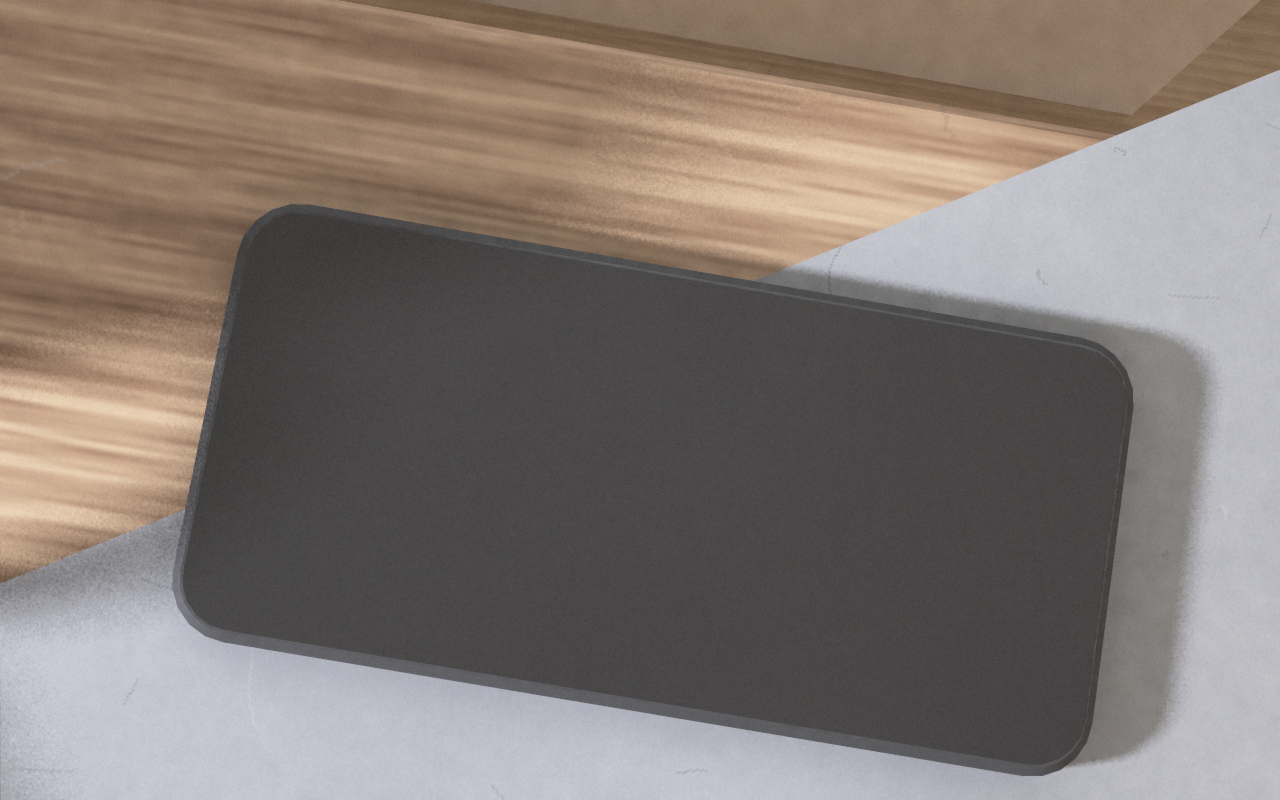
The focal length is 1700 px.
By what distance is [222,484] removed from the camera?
269 mm

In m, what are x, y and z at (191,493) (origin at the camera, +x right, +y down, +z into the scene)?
(-0.071, 0.015, 0.269)

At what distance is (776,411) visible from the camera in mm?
274

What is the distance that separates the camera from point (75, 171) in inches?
11.14

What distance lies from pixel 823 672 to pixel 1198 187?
10.6 cm

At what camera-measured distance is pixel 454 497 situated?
27.0cm

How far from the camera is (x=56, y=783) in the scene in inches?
10.63

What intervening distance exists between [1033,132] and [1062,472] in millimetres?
60

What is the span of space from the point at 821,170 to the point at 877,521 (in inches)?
2.41

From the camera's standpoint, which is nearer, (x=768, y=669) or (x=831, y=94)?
(x=768, y=669)

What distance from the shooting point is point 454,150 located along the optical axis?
0.939 ft

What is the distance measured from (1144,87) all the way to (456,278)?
0.710m

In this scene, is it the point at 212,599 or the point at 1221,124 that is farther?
the point at 1221,124

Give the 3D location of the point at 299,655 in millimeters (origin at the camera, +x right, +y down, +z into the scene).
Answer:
(-55, 41, 274)

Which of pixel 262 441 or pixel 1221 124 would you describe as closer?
pixel 262 441

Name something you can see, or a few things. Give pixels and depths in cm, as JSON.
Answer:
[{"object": "phone", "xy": [657, 491], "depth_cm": 27.1}]

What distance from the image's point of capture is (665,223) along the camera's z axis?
286 mm

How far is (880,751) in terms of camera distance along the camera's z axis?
0.269 m
